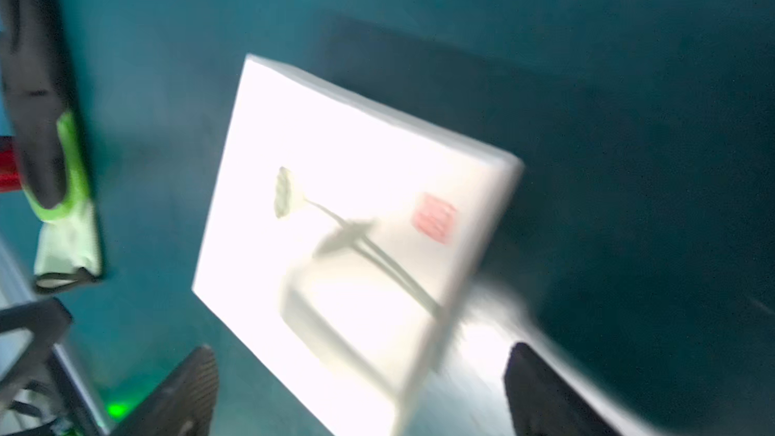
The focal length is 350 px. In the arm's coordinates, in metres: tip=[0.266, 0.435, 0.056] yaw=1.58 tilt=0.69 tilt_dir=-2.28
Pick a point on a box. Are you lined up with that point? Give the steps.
Box: at (355, 227)
Spot straight below the gripper: (360, 369)
Error right in the picture ≈ -0.002 m
Error up in the picture ≈ 0.037 m
Picture right, in the arm's axes = (cos(yaw), sin(yaw)) = (cos(1.58), sin(1.58)) = (-0.009, 1.000)
Picture up, in the arm's axes = (-sin(yaw), cos(yaw)) = (-1.000, -0.009)
Move = error right × picture right + error up × picture up = -0.002 × (-0.009, 1.000) + 0.037 × (-1.000, -0.009) = (-0.037, -0.002) m
Target = tip + move = (0.266, 0.435) + (-0.037, -0.002) = (0.229, 0.433) m
Length of the move = √((-0.037)² + (-0.002)²) = 0.037 m
Lined up (within 0.02 m)? 0.037 ≥ 0.02, so no
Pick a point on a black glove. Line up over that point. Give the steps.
Black glove: at (32, 92)
Spot straight below the gripper: (360, 369)
Error right in the picture ≈ -0.296 m
Error up in the picture ≈ 0.103 m
Picture right, in the arm's axes = (cos(yaw), sin(yaw)) = (cos(1.58), sin(1.58)) = (-0.009, 1.000)
Picture up, in the arm's axes = (-sin(yaw), cos(yaw)) = (-1.000, -0.009)
Move = error right × picture right + error up × picture up = -0.296 × (-0.009, 1.000) + 0.103 × (-1.000, -0.009) = (-0.100, -0.297) m
Target = tip + move = (0.266, 0.435) + (-0.100, -0.297) = (0.166, 0.138) m
Length of the move = √((-0.100)² + (-0.297)²) = 0.313 m
Lined up before moving (within 0.02 m)? 0.313 ≥ 0.02, so no
